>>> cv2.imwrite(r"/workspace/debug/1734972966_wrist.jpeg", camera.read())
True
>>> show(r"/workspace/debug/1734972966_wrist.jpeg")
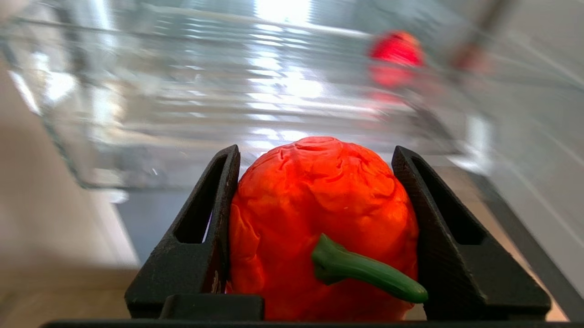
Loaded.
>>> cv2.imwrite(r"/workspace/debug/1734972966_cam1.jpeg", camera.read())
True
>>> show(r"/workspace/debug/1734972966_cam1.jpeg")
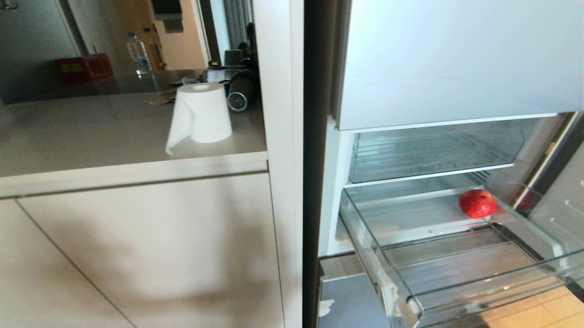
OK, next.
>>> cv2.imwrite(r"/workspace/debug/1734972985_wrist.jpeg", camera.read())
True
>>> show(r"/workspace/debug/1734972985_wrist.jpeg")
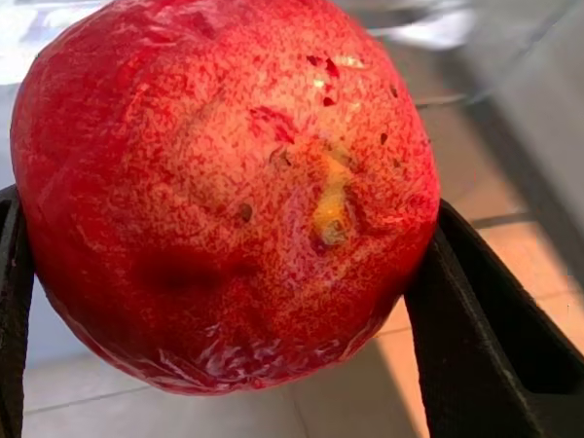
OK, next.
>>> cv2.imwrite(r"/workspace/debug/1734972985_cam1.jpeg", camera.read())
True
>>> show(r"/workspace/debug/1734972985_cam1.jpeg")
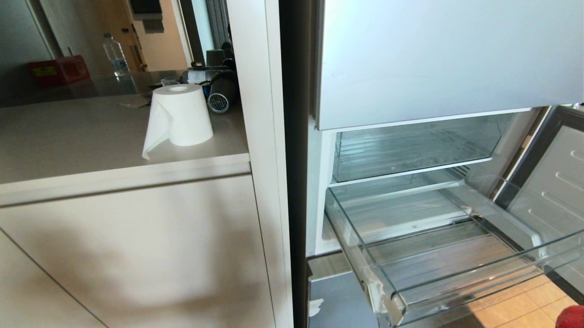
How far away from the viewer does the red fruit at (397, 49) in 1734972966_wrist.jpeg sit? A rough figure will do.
46 cm
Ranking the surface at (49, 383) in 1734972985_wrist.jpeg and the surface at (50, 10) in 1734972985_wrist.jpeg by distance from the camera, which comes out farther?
the surface at (49, 383) in 1734972985_wrist.jpeg
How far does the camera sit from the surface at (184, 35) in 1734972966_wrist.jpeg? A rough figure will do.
44 cm
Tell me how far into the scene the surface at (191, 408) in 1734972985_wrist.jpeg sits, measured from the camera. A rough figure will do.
112 cm
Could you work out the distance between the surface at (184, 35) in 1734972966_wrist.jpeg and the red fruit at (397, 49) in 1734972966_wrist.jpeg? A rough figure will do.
33 cm
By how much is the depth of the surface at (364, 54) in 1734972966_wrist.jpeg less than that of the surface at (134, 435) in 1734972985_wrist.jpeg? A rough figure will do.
55 cm
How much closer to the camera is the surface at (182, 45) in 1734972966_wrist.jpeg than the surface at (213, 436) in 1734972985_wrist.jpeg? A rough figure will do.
67 cm
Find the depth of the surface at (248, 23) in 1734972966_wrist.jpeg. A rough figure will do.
48 cm
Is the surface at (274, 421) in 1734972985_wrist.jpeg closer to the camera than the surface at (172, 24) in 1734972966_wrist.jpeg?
no
